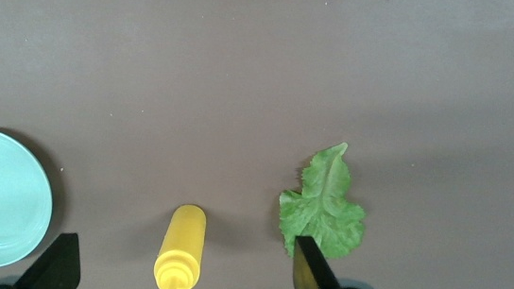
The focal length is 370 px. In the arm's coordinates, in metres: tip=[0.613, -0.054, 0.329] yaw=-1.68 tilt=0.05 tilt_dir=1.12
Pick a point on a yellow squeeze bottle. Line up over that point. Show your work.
Yellow squeeze bottle: pixel (177, 269)
Where the gripper would land: (214, 130)
Error right in the picture ~ -0.034 m
Error up in the picture ~ -0.116 m
Picture right, in the arm's axes = (cos(yaw), sin(yaw)) = (cos(-1.68), sin(-1.68)) = (-0.109, -0.994)
Picture up, in the arm's axes = (-sin(yaw), cos(yaw)) = (0.994, -0.109)
Move = error right * picture right + error up * picture up = -0.034 * (-0.109, -0.994) + (-0.116) * (0.994, -0.109) = (-0.112, 0.046) m
Goal = tip + move = (0.613, -0.054) + (-0.112, 0.046) = (0.501, -0.008) m
Distance to move = sqrt((-0.112)**2 + 0.046**2) = 0.121 m
Lined up already (within 0.02 m)? 0.121 >= 0.02, so no
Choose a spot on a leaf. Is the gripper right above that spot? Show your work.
Leaf: pixel (319, 212)
Where the gripper would land: (214, 130)
Error right in the picture ~ 0.140 m
Error up in the picture ~ -0.110 m
Picture right, in the arm's axes = (cos(yaw), sin(yaw)) = (cos(-1.68), sin(-1.68)) = (-0.109, -0.994)
Picture up, in the arm's axes = (-sin(yaw), cos(yaw)) = (0.994, -0.109)
Move = error right * picture right + error up * picture up = 0.140 * (-0.109, -0.994) + (-0.110) * (0.994, -0.109) = (-0.125, -0.127) m
Goal = tip + move = (0.613, -0.054) + (-0.125, -0.127) = (0.488, -0.181) m
Distance to move = sqrt((-0.125)**2 + (-0.127)**2) = 0.178 m
Lined up (within 0.02 m)? 0.178 >= 0.02, so no
